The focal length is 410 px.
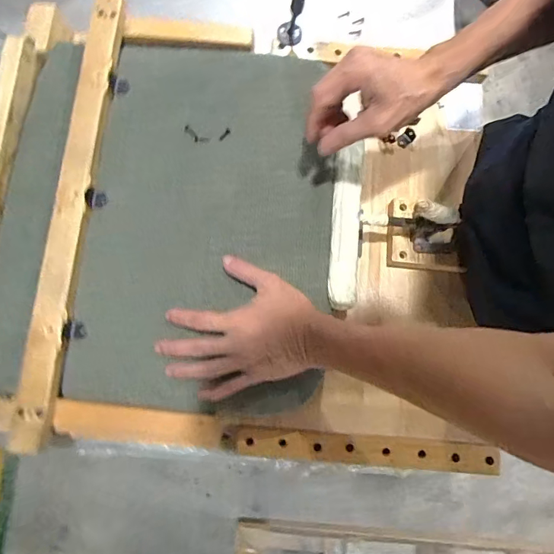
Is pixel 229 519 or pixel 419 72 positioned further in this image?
pixel 229 519

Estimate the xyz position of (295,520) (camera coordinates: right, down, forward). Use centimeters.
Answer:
(5.2, 67.7, 115.3)

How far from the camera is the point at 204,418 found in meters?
0.431

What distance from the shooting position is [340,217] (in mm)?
471

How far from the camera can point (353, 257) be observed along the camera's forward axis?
0.468 metres

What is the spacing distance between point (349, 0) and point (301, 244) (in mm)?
410

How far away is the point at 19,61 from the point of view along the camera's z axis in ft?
1.657

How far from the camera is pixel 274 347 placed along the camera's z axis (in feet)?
1.383

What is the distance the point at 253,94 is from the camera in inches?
20.07

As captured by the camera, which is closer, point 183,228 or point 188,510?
point 183,228

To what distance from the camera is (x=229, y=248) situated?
1.534 ft

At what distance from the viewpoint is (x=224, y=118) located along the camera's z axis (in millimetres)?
495

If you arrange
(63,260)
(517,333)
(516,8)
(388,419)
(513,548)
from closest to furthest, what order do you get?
(517,333), (516,8), (63,260), (388,419), (513,548)

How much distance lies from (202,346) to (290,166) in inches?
8.96

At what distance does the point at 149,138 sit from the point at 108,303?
0.647 feet

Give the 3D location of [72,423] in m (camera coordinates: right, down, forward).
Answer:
(-0.214, 0.152, 0.432)

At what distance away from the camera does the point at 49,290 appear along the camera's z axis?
0.436 m

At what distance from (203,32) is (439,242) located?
0.403m

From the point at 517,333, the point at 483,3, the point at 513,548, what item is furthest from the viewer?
the point at 483,3

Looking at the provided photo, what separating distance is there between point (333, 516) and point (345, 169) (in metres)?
1.048

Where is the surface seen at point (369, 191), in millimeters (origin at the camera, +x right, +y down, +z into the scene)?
(122, -113, 551)

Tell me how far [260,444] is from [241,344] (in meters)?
0.131

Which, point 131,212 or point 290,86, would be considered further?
point 290,86
